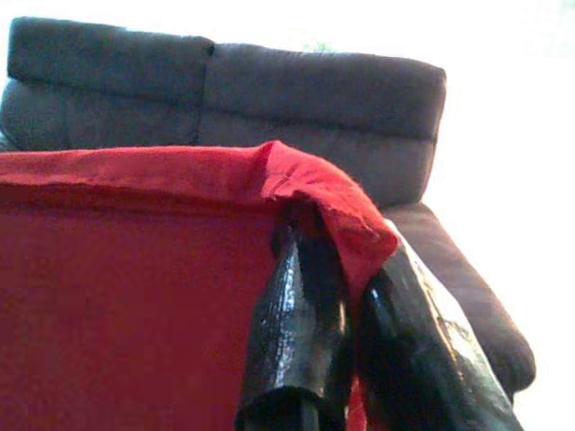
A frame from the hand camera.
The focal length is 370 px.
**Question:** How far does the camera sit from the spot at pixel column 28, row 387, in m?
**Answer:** Its depth is about 0.116 m.

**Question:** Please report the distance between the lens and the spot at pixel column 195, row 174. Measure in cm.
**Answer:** Approximately 10.3 cm.

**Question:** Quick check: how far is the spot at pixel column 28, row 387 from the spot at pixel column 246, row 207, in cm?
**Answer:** ~9.1 cm

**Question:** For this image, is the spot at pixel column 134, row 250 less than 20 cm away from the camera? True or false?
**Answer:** True

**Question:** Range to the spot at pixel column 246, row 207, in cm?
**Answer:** 10.1 cm, roughly.

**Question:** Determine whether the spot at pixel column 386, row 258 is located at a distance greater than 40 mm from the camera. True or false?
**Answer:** True

